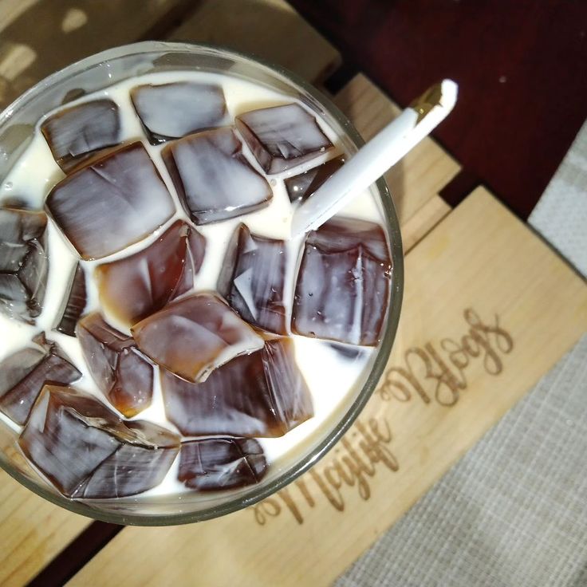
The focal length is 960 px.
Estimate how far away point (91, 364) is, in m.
0.192
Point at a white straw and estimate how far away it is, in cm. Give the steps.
Location: (376, 156)
Edges: (291, 233), (455, 86)
Apparent size = sqrt((455 - 291)^2 + (233 - 86)^2) = 220 px
Physical size ≈ 3.7 cm
Depth = focal length * physical size / apparent size = 960 * 3.7 / 220 = 16.1 cm
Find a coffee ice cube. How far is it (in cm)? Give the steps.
Location: (95, 447)
Edges: (26, 425), (167, 470)
Apparent size = sqrt((167 - 26)^2 + (470 - 425)^2) = 148 px
Physical size ≈ 2.9 cm
Depth = focal length * physical size / apparent size = 960 * 2.9 / 148 = 18.8 cm
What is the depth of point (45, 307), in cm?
19.4
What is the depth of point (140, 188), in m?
0.188
